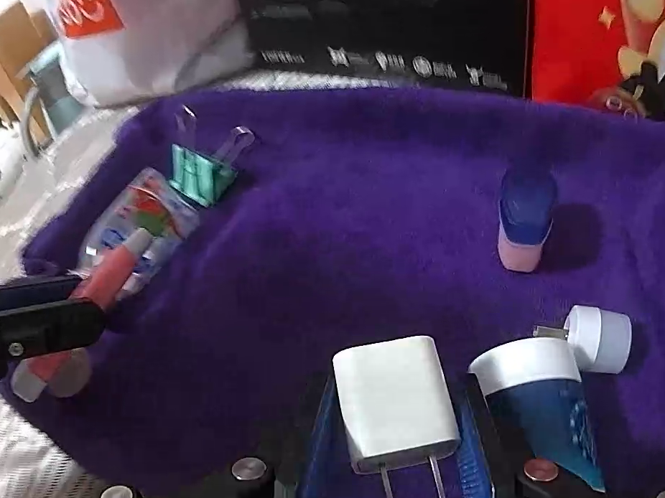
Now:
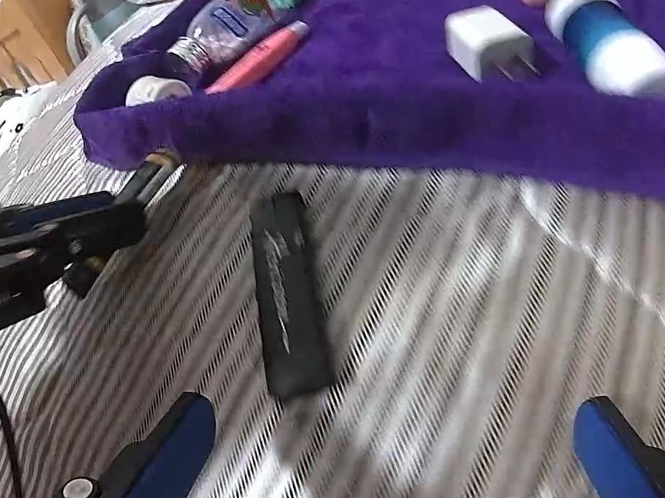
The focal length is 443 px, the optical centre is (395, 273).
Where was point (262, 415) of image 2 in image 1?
out of view
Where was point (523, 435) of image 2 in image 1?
out of view
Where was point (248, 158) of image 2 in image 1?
out of view
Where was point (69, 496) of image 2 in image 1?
on the gripper
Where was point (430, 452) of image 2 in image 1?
out of view
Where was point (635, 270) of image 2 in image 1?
out of view
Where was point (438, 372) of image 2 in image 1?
out of view
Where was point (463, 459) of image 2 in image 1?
out of view
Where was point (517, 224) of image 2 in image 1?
out of view
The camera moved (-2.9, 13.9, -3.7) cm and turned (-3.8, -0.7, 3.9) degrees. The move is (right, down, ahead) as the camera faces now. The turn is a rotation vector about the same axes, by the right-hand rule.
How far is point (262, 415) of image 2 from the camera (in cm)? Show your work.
In image 1: out of view, so can't triangulate
Depth by eye ≈ 13.0 cm
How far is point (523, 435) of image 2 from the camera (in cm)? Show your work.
In image 1: out of view, so can't triangulate
Depth by eye ≈ 11.3 cm
